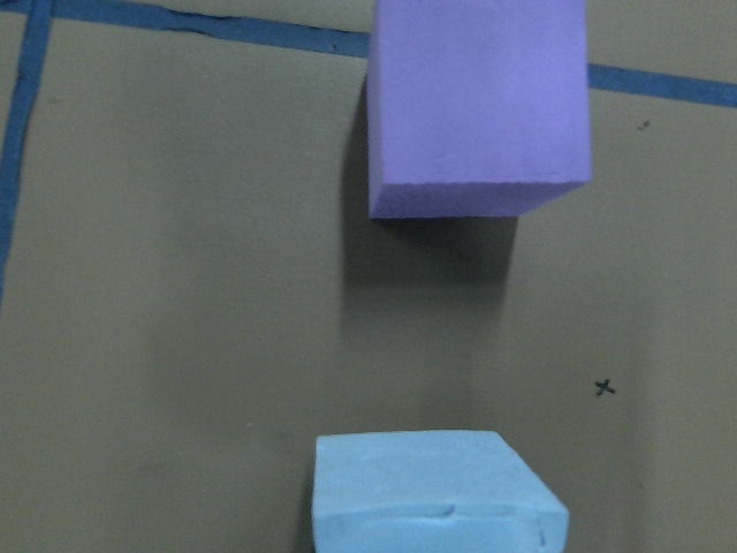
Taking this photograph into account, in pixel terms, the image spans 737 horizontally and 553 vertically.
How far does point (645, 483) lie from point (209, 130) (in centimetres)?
21.7

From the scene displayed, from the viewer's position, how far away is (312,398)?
201 mm

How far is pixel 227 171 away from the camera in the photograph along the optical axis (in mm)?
203

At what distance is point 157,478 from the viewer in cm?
19.5

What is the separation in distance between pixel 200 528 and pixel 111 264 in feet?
0.34

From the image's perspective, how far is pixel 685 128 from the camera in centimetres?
21.7

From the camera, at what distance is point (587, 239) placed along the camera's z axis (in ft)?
0.69

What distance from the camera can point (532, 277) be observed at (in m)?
0.21

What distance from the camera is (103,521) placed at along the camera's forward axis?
19.3 cm

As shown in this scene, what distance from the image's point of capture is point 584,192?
212 millimetres

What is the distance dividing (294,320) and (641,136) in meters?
0.16

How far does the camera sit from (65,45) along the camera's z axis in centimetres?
20.2

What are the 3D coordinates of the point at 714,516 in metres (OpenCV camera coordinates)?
(0.136, 0.095, 0.209)

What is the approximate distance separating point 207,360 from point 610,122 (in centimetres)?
18.4

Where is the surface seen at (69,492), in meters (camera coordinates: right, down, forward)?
(-0.109, 0.079, 0.193)

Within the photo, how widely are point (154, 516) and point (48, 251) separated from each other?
0.10 metres

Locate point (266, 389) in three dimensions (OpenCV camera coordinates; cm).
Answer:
(-3.9, 4.3, 20.0)

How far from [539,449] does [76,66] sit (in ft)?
0.75
